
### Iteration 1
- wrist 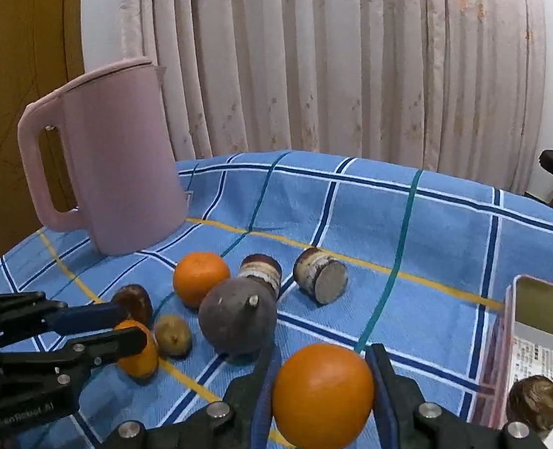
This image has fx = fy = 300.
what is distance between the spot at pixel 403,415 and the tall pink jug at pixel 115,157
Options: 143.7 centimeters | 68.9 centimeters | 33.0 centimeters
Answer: 33.0 centimeters
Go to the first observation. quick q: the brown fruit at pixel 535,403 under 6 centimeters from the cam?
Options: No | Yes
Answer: No

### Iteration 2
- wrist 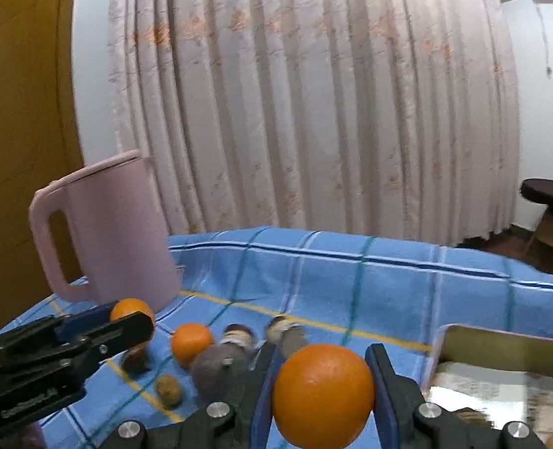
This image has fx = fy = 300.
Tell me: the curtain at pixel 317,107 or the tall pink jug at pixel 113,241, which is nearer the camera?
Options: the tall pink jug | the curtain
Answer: the tall pink jug
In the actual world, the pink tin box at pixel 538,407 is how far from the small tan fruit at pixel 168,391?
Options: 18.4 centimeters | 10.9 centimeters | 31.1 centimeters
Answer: 31.1 centimeters

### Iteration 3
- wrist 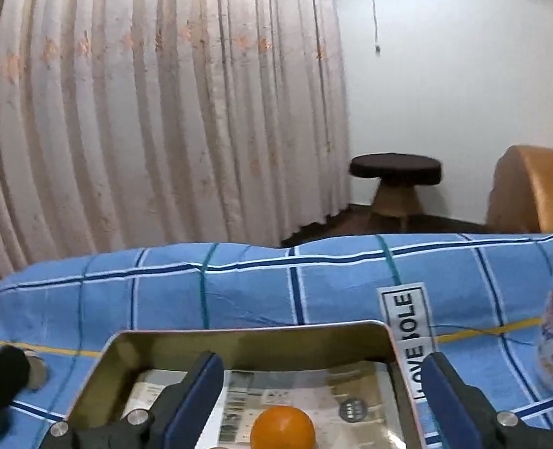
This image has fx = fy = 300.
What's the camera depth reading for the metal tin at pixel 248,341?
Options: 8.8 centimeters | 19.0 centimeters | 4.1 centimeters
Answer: 19.0 centimeters
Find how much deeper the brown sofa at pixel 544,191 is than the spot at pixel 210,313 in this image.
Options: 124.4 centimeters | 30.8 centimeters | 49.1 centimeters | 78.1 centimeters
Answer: 49.1 centimeters
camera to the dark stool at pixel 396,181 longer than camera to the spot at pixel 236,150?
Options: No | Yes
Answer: Yes
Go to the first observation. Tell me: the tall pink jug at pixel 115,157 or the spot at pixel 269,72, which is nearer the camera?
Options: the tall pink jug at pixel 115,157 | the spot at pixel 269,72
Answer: the tall pink jug at pixel 115,157
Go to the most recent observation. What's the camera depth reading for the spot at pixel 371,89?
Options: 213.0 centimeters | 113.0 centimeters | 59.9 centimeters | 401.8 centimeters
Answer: 213.0 centimeters
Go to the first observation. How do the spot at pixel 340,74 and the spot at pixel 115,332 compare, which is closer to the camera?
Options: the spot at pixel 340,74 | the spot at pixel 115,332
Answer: the spot at pixel 115,332
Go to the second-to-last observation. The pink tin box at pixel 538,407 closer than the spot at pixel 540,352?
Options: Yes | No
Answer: Yes
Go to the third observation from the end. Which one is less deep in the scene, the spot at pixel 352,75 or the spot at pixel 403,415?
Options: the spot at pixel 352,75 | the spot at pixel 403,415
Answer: the spot at pixel 403,415
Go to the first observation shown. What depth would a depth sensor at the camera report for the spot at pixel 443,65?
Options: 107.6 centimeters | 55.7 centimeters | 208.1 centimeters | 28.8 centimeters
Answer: 107.6 centimeters
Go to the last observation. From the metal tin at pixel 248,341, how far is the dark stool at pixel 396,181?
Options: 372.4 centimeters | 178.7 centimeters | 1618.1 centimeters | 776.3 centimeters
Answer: 178.7 centimeters
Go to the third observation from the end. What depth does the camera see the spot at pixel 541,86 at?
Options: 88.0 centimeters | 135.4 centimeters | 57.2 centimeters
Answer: 135.4 centimeters
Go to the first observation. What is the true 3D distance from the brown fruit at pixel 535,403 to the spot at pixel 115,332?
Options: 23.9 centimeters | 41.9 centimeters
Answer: 23.9 centimeters
